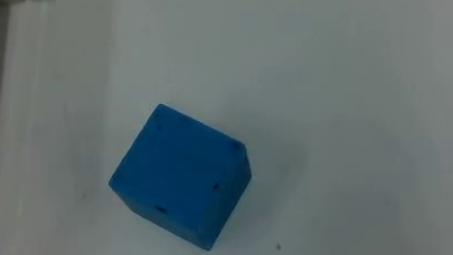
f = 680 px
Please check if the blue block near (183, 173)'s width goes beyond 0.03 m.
Yep.
